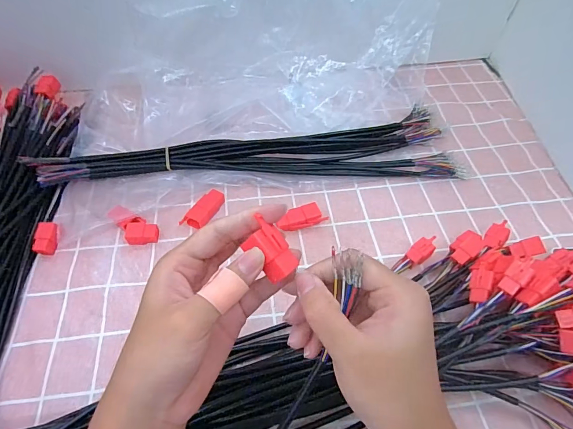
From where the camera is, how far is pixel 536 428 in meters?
0.286

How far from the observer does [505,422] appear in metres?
0.288

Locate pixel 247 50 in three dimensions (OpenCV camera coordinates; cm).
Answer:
(-5.4, -22.8, 49.1)

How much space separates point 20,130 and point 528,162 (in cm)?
63.2

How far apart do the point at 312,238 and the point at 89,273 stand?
235 millimetres

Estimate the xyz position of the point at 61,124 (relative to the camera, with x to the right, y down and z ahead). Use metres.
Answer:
(-0.294, -0.118, 0.463)

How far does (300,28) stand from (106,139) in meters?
0.295

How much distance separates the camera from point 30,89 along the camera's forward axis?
1.521 feet

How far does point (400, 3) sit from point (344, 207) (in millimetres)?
284

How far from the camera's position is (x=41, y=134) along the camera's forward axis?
17.23 inches

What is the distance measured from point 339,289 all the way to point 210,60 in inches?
16.06

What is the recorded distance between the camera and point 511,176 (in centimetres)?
44.5

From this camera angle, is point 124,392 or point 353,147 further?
point 353,147

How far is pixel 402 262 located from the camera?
36.2 cm

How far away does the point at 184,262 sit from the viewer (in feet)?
0.684

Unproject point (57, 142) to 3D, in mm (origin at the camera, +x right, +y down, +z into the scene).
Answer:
(-289, -91, 448)

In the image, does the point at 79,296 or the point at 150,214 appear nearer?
the point at 79,296

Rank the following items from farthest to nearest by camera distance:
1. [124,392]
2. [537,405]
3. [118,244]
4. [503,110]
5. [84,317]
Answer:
[503,110] → [118,244] → [84,317] → [537,405] → [124,392]

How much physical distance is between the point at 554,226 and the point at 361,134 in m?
0.244

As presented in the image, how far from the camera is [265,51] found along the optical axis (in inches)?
19.59

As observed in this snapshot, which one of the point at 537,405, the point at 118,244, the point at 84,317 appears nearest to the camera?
the point at 537,405

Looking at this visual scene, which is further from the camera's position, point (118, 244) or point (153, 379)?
point (118, 244)

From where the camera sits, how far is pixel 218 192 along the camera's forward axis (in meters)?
0.409
